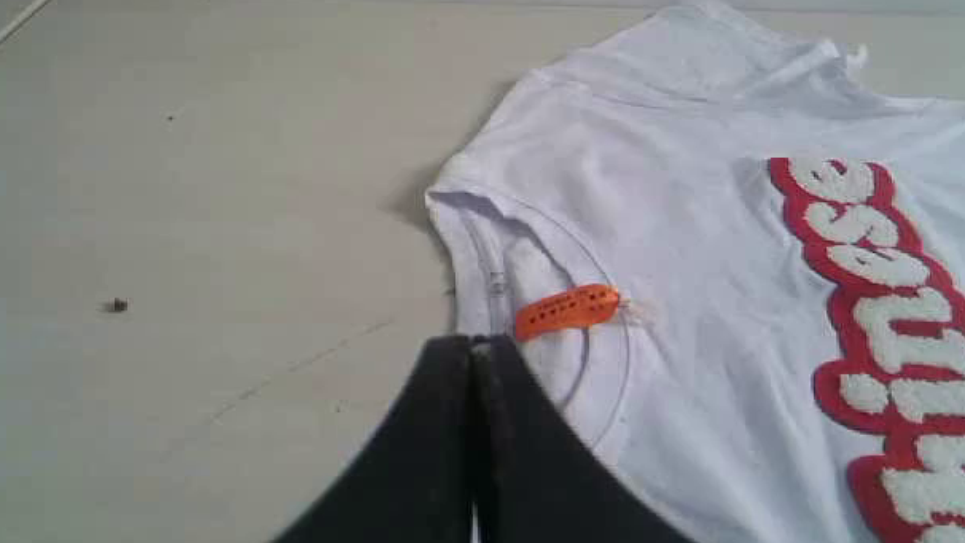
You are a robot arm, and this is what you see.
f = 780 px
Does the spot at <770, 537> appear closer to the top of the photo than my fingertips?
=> no
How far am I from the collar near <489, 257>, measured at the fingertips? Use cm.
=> 28.1 cm
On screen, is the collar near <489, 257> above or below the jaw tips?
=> above
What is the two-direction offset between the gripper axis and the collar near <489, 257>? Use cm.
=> 1.3 cm right, 10.3 cm down
